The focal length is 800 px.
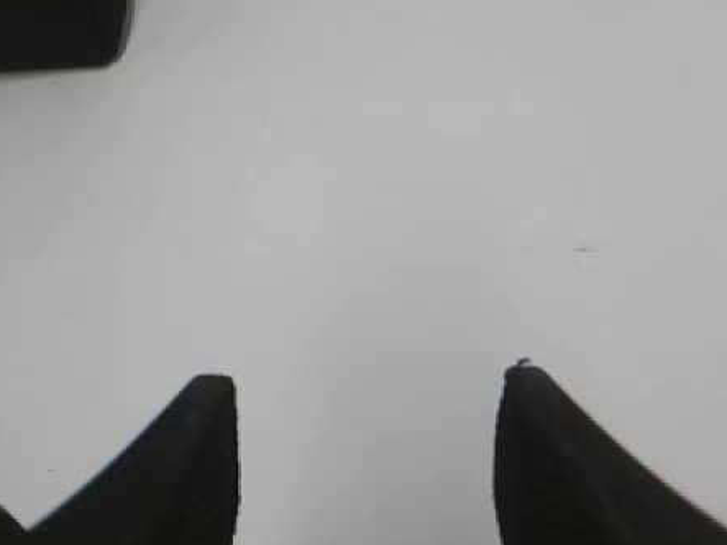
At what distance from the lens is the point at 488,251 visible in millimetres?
398

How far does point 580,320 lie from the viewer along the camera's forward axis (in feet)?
1.250

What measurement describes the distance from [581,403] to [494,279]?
0.234 ft

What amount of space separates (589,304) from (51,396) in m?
0.247

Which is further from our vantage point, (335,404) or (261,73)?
(261,73)

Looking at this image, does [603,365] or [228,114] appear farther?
[228,114]

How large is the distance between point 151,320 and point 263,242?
6.5cm

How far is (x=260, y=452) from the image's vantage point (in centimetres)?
33.8

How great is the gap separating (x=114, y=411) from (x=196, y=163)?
13.6 centimetres

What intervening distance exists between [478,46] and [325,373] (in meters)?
0.229

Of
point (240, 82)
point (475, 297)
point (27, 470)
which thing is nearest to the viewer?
point (27, 470)

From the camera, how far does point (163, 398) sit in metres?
0.347

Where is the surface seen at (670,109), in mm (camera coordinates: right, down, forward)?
(175, -93, 458)

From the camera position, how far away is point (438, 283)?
1.269ft

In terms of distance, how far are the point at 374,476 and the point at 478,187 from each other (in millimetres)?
163

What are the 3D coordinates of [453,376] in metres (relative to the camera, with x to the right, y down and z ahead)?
(0.041, 0.047, 0.362)

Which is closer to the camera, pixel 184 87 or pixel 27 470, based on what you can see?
pixel 27 470

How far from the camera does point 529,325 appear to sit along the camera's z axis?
37.8 centimetres

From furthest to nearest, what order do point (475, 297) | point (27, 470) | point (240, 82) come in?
point (240, 82)
point (475, 297)
point (27, 470)

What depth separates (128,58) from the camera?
450 mm

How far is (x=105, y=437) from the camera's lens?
0.336 metres

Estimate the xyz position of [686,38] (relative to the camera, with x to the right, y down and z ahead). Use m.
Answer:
(0.197, -0.143, 0.491)

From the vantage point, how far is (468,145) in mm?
434
